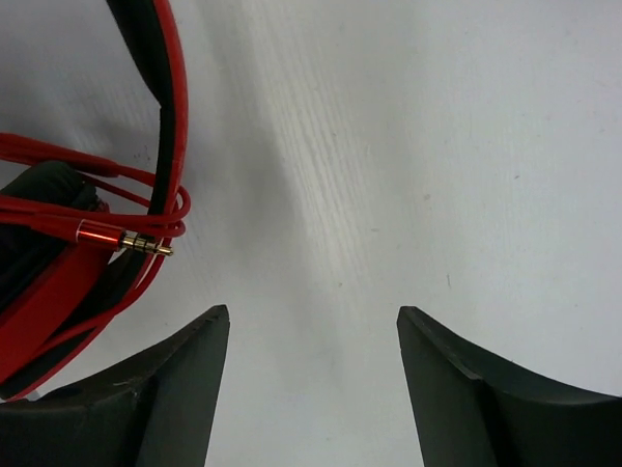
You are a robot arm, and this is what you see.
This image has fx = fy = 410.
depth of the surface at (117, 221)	5.0 inches
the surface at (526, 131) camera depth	10.1 inches
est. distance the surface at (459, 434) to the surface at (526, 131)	9.0 inches
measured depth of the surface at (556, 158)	10.5 inches
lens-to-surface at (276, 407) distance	11.3 inches
